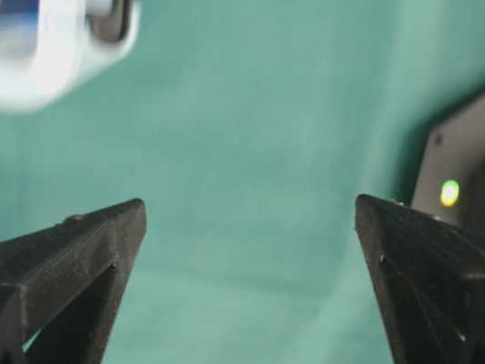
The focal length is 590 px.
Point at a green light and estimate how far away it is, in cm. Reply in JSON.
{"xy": [449, 193], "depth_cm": 39.9}
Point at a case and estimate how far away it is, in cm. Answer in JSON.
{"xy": [45, 58], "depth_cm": 23.7}
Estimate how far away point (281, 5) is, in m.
0.39
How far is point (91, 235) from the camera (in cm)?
12.2
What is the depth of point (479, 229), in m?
0.39
